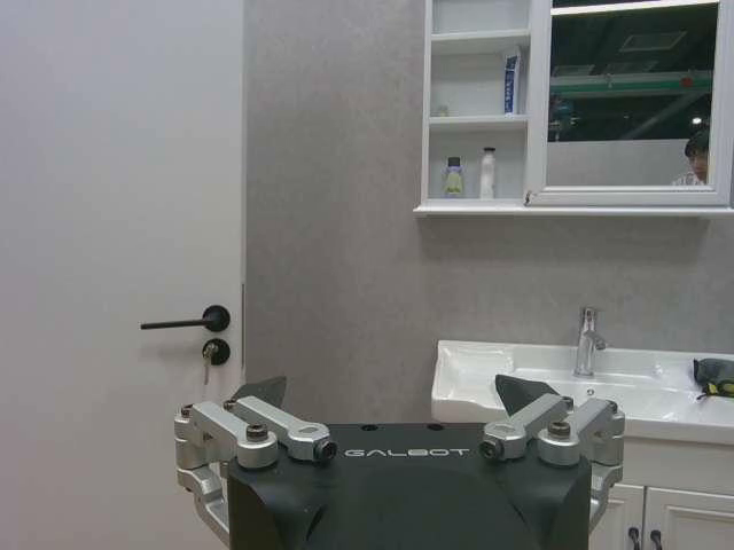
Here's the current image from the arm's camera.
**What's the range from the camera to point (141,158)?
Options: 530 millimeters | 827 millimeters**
530 millimeters

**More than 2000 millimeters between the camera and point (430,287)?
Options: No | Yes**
No

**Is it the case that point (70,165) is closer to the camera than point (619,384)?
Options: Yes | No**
Yes

